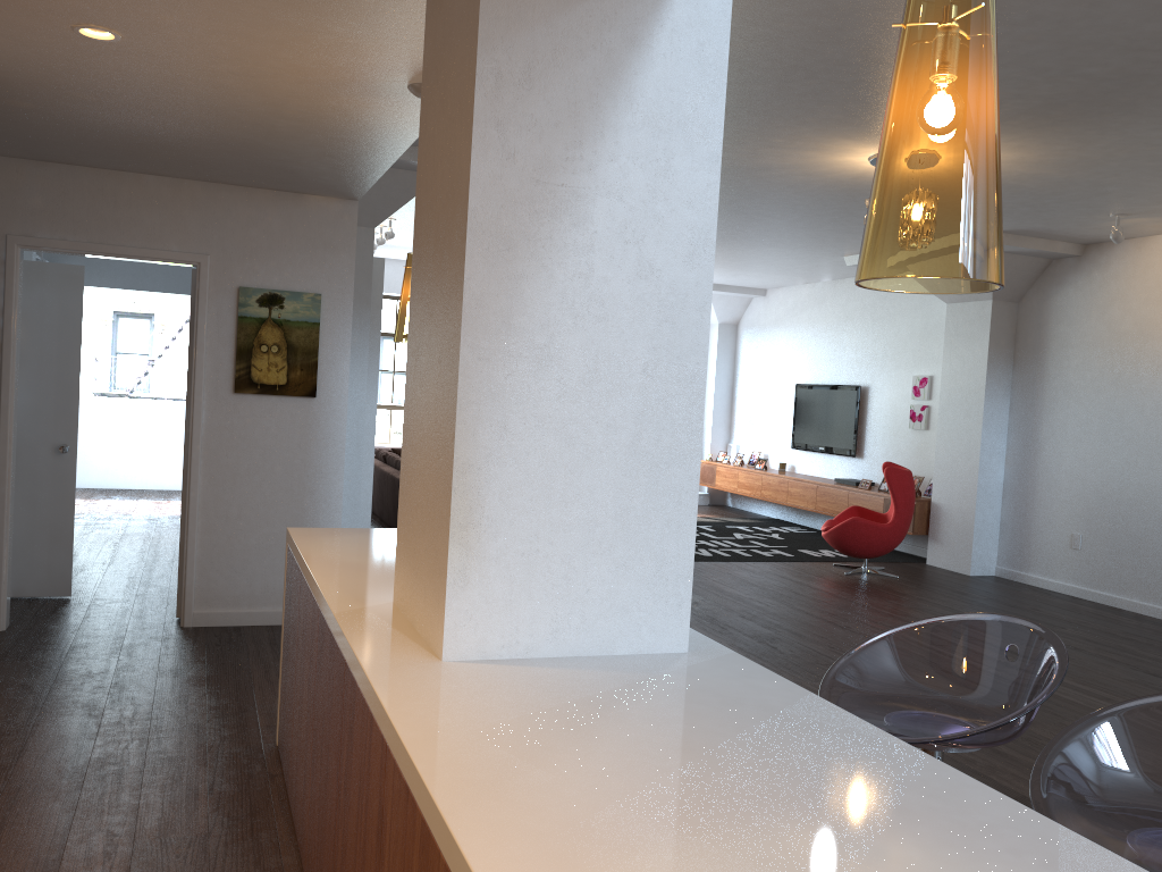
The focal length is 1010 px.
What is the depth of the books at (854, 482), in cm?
1124.9
